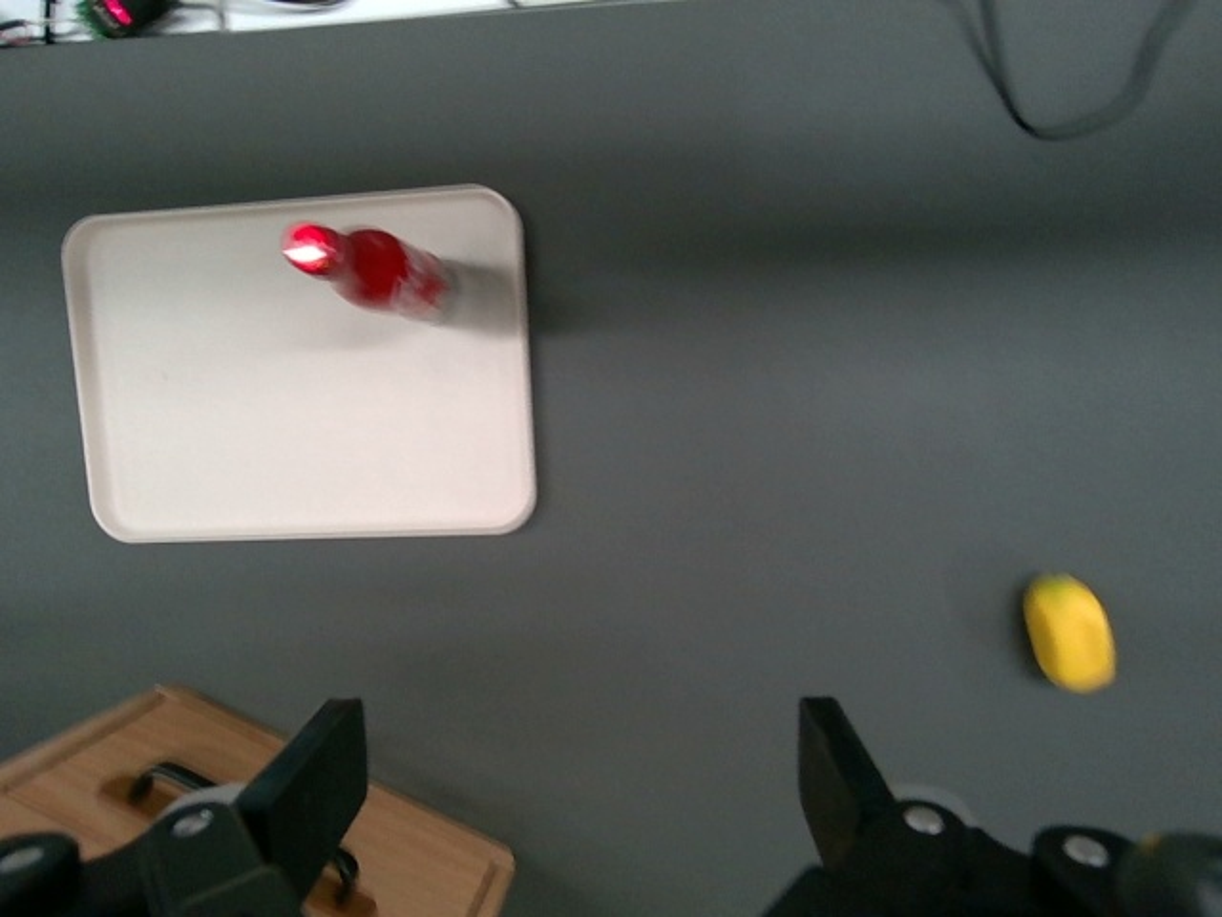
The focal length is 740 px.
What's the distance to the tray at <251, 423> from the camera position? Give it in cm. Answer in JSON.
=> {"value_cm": 59.8}
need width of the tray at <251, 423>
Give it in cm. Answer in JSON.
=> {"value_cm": 26.9}
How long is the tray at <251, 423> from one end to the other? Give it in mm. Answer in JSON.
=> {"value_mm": 382}
